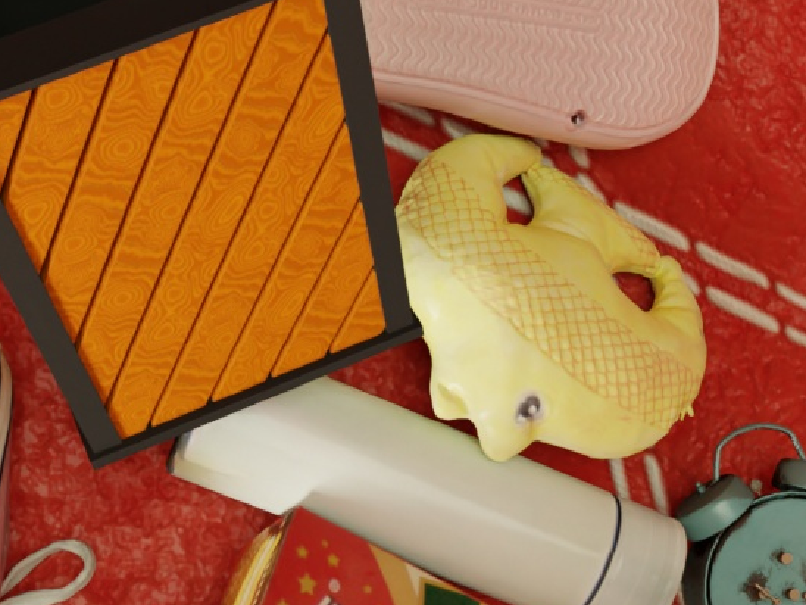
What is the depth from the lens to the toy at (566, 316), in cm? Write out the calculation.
Edge pixels: (504, 135), (504, 460)
Real size parallel to the image plane ~ 14.7 cm
Size in pixels = 460 - 135 = 325 px
Focal length ~ 1350 px
Depth = focal length * real size / size in pixels = 1350 * 14.7 / 325 = 61.1 cm
